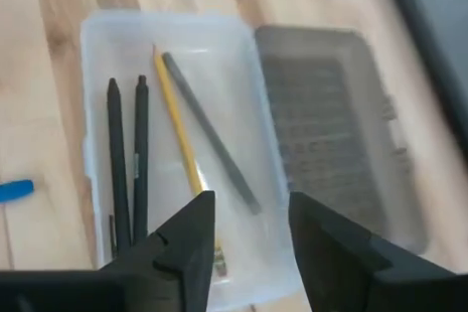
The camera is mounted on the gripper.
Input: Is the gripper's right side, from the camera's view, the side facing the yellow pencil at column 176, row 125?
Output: no
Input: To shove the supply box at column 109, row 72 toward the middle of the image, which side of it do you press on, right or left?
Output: left
